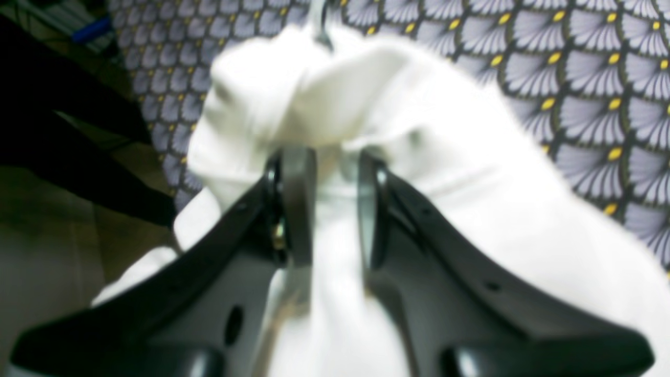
Quick one: the point at [144, 187] nearer the lens than the point at [185, 150]? Reply YES or NO.
NO

So which is further, the point at [252, 35] or the point at [102, 361]?
the point at [252, 35]

At what distance from the camera does the point at [259, 25] appear? No need to be exact.
248 millimetres

